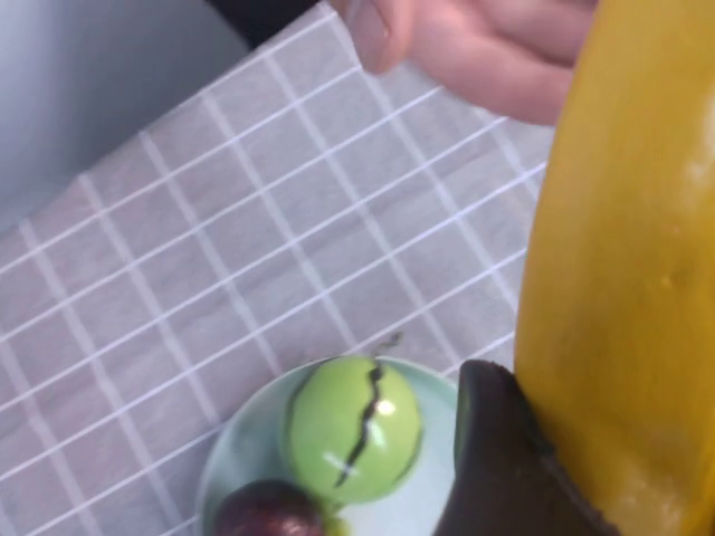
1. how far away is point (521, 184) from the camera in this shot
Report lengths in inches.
Roughly 16.8 in.
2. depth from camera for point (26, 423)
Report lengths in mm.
Roughly 440 mm.
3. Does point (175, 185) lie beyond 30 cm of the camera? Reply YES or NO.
YES.
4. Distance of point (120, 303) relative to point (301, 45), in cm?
Roughly 21.2 cm.
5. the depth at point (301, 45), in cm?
Roughly 46.5 cm.
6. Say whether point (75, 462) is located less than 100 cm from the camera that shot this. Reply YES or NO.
YES.
